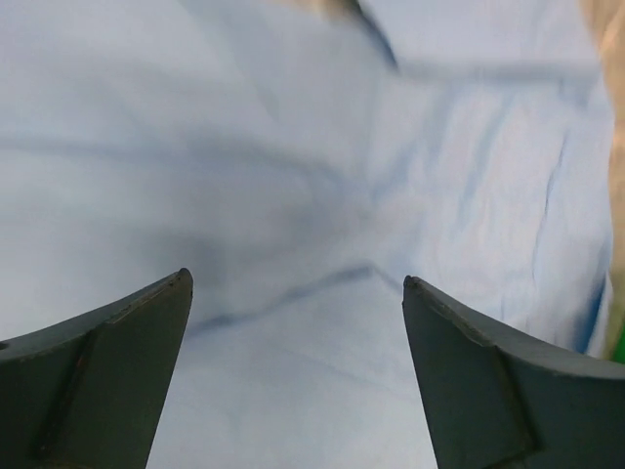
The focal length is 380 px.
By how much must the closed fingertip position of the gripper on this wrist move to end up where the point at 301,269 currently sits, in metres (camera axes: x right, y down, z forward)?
(0.000, 0.002, 0.091)

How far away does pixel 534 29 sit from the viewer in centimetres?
28.3

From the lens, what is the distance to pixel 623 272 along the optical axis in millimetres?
415

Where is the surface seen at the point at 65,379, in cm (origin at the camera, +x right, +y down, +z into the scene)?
(-4.9, 2.8, 7.5)

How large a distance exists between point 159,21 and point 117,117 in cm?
5.0

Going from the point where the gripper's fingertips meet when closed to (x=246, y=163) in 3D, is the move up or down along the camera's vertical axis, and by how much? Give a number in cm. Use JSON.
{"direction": "up", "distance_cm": 5.9}

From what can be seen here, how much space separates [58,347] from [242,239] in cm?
14.7

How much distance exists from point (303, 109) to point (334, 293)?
11.8 centimetres

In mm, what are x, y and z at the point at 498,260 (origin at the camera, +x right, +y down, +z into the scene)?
(159, 20, 323)

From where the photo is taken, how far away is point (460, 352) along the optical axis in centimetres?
9.3

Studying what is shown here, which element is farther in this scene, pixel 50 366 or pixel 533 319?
pixel 533 319

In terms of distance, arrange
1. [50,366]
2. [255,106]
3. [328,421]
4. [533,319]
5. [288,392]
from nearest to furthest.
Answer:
[50,366], [255,106], [288,392], [328,421], [533,319]

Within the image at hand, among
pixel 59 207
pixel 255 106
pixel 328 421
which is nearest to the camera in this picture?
pixel 59 207

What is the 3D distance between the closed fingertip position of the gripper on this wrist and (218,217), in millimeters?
85

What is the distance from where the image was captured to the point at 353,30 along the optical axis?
8.82 inches

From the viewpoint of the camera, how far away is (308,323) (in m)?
0.252

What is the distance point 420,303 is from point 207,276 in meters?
0.130

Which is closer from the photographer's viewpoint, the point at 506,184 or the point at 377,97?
the point at 377,97

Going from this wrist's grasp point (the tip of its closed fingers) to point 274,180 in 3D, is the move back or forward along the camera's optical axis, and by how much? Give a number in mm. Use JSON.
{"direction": "forward", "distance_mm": 76}

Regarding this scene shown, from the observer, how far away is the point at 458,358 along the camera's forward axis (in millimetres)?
94

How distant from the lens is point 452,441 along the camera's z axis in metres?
0.097

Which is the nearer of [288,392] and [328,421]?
[288,392]

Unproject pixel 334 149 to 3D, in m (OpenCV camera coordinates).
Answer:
(0.014, -0.054, 0.237)

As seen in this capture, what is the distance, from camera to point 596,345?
0.427 m

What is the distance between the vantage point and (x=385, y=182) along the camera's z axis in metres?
0.258

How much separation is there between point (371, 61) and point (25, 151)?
191 mm

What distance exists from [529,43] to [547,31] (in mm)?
20
